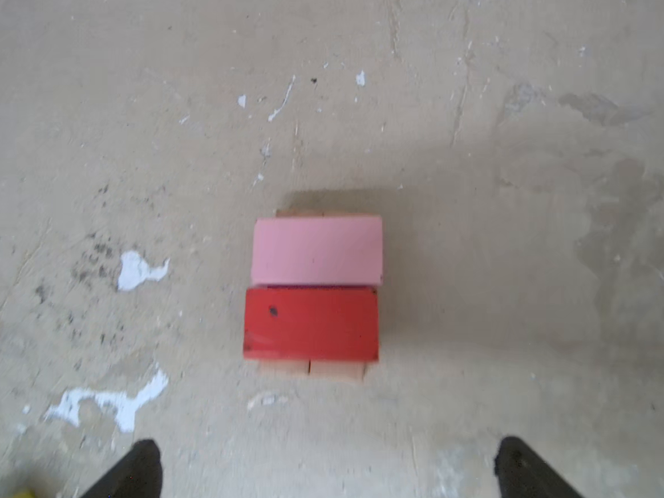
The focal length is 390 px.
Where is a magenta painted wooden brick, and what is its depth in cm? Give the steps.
Location: (310, 250)
Edge pixels: (253, 250), (382, 250)
Span in pixels = 382 - 253 = 129 px
Actual span: about 6.0 cm
Distance = focal length * actual span / span in pixels = 390 * 6.0 / 129 = 18.1 cm
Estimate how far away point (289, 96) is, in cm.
22.8
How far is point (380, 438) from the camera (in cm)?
18.3
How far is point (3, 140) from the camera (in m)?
0.251
